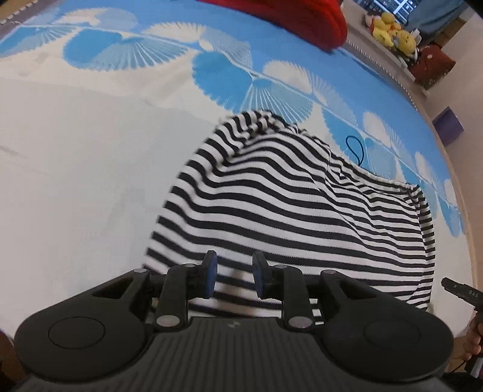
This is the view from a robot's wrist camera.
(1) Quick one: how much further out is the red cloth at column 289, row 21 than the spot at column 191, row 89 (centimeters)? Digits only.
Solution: 26.3
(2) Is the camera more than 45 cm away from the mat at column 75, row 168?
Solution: no
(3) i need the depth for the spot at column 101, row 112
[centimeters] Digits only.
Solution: 24.4
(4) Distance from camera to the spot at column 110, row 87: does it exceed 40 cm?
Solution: no
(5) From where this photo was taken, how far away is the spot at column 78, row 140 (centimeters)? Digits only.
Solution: 21.9
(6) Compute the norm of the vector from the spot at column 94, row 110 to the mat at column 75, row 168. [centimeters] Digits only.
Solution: 9.5
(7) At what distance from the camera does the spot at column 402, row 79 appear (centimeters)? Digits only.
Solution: 101.3
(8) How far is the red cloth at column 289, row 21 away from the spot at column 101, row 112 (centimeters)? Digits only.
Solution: 71.6
